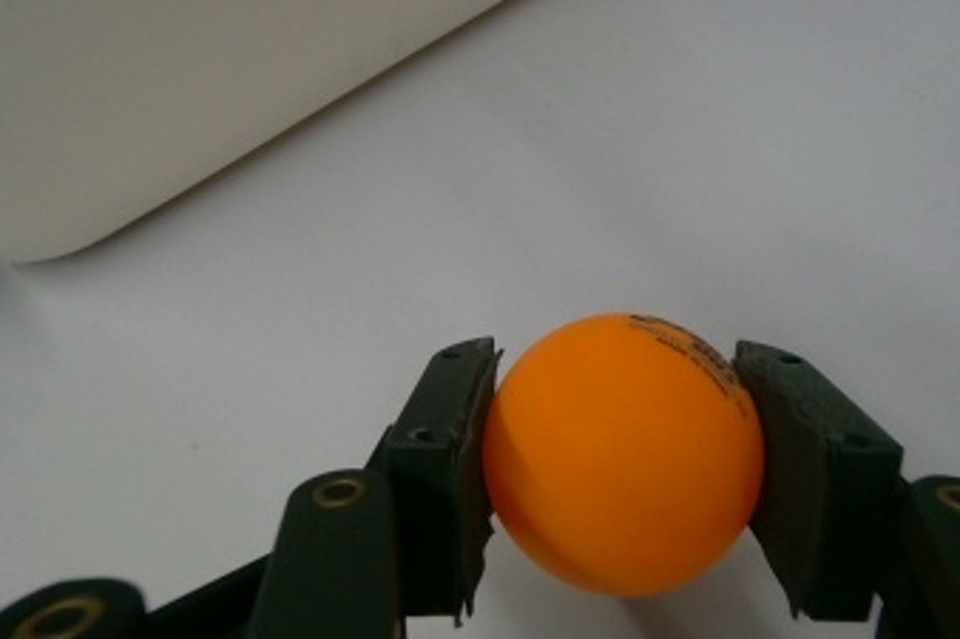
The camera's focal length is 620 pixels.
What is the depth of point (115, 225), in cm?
17.0
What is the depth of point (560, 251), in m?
0.163
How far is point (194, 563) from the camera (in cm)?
13.4
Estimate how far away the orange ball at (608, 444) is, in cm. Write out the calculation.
Real span ≈ 3.2 cm
Edges: (520, 357), (721, 557)
Span in the image = √((721 - 520)² + (557 - 357)²) = 284 px
Distance = focal length × real span / span in the image = 620 × 3.2 / 284 = 7.0 cm
